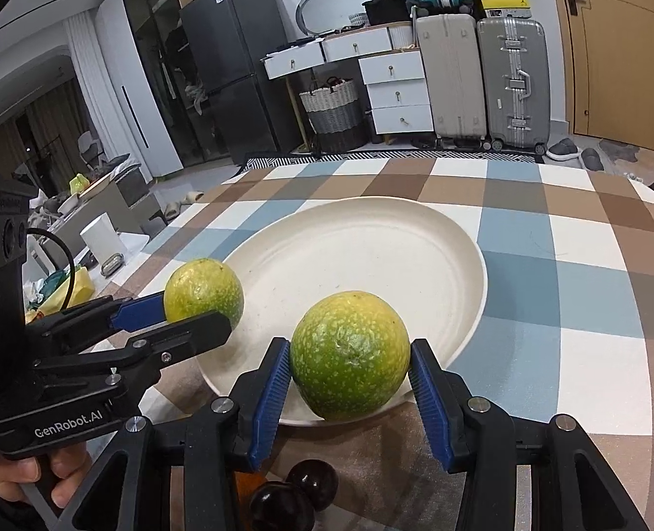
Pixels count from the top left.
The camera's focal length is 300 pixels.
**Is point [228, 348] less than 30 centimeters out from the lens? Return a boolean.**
true

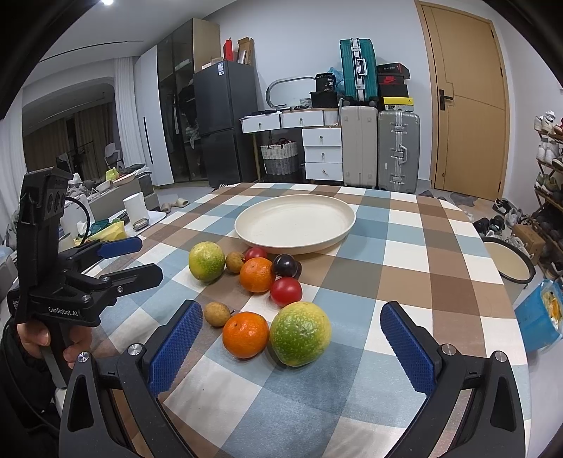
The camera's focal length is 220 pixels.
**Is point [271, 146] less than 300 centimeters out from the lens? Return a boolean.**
true

